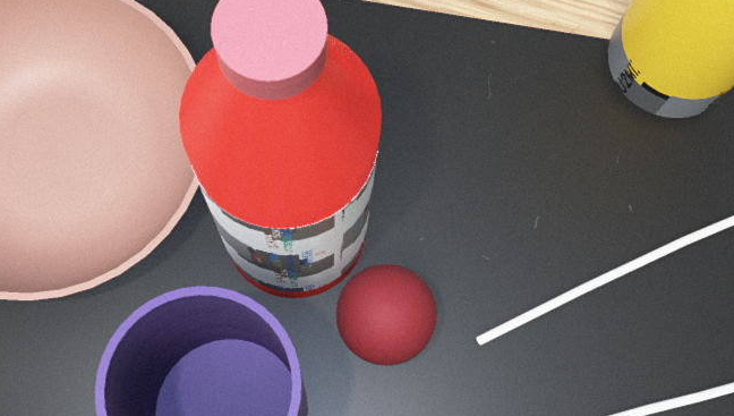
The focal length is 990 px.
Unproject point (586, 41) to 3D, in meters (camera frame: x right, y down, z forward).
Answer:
(0.107, -0.081, 0.482)

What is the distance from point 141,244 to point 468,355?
15.0cm

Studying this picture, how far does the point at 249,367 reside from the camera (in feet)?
1.41

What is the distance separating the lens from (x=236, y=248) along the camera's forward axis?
1.252 feet

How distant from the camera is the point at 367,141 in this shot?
1.009 feet

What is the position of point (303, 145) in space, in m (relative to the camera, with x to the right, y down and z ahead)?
(-0.019, -0.018, 0.287)

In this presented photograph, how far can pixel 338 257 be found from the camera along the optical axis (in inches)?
15.50

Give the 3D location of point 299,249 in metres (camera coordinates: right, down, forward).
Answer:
(-0.024, 0.015, 0.355)

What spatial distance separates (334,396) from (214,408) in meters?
0.05

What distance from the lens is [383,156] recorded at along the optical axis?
462 mm

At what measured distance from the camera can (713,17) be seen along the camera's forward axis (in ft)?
1.24

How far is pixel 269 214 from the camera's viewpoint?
0.31 meters

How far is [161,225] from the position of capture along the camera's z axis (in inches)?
16.60

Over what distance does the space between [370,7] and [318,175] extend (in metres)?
0.21

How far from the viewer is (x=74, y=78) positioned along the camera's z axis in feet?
1.52

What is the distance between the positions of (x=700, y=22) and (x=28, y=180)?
11.66 inches
